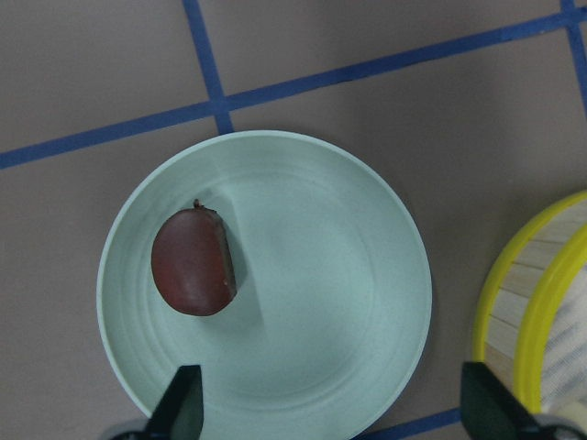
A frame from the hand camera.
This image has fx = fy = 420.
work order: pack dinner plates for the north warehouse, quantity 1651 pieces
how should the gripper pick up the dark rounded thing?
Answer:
close the fingers gently around its sides and lift it straight up.
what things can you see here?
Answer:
a pale green plate with a dark reddish-brown rounded object on it, a white thing with yellow rims, and black gripper fingers, all over a grey surface with blue lines.
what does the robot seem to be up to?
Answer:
probably picking up or placing an object
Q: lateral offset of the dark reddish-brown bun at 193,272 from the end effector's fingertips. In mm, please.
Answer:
left 69
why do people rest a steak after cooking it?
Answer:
so it keeps more of its juices
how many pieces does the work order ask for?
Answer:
the work order asks for 1651 pieces.
